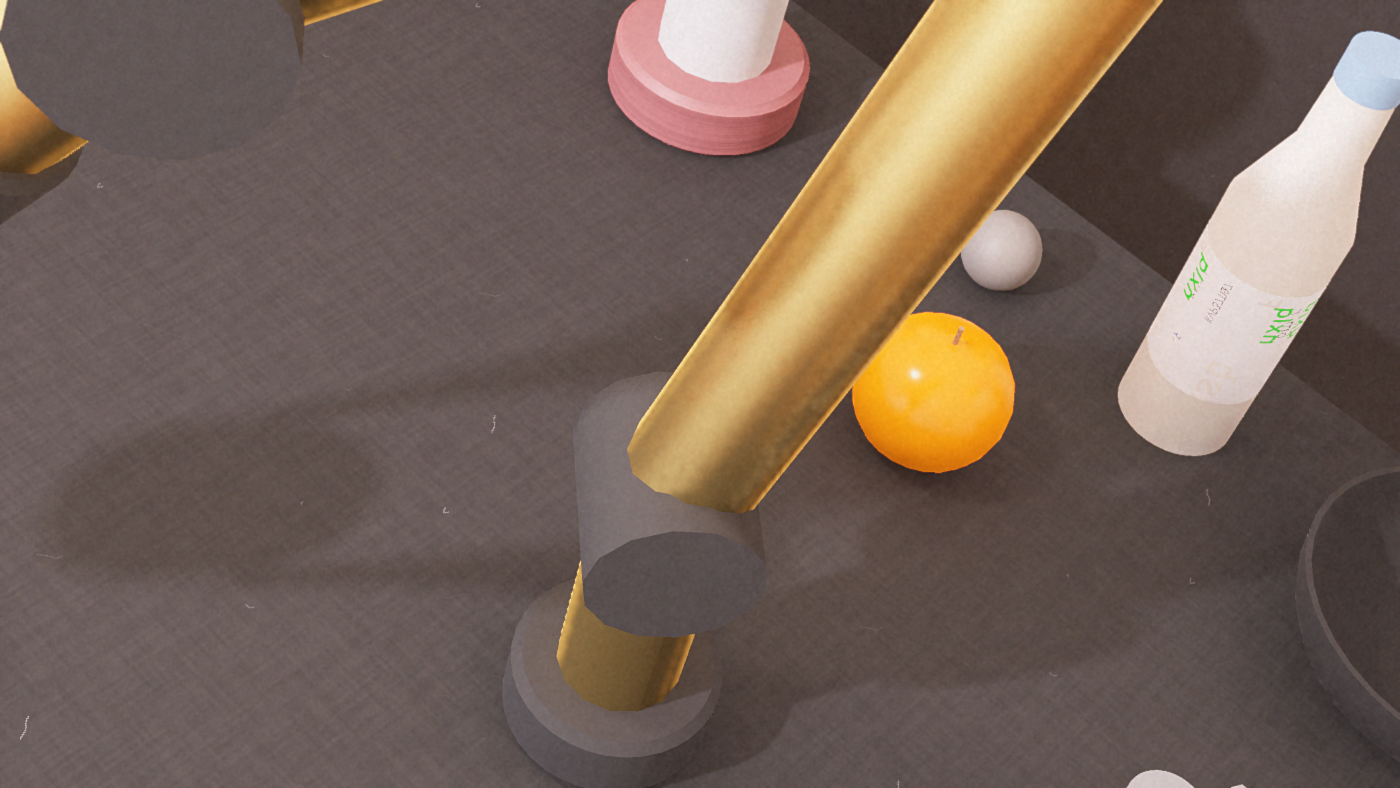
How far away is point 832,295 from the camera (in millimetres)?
601

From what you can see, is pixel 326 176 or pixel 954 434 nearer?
pixel 954 434

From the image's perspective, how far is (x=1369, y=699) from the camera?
32.37 inches

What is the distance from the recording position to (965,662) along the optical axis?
34.00 inches

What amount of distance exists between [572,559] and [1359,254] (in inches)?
30.06

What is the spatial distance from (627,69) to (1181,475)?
34.9 centimetres

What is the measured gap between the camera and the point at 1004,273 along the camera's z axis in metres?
0.995

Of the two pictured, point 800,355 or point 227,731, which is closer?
point 800,355

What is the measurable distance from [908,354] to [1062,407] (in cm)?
12.5

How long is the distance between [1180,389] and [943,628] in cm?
17.6

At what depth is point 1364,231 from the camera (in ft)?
4.523

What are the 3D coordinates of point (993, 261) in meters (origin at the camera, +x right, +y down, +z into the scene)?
(0.147, -0.067, 0.992)

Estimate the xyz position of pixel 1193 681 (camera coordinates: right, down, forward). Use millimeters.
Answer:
(220, 128, 882)

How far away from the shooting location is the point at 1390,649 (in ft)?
2.992

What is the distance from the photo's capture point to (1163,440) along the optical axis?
0.968 meters

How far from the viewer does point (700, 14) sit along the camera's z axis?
1.001 m

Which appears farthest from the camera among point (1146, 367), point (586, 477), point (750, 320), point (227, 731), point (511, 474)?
point (1146, 367)
